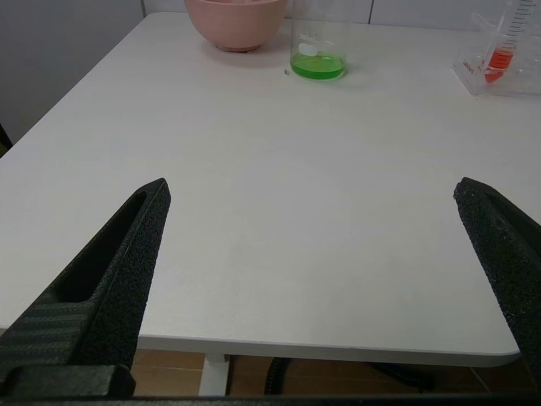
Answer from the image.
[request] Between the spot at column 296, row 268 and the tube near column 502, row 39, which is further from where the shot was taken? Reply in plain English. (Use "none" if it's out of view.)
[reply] Between the tube near column 502, row 39 and the spot at column 296, row 268, the object deeper in the scene is the tube near column 502, row 39.
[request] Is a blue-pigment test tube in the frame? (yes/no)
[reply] no
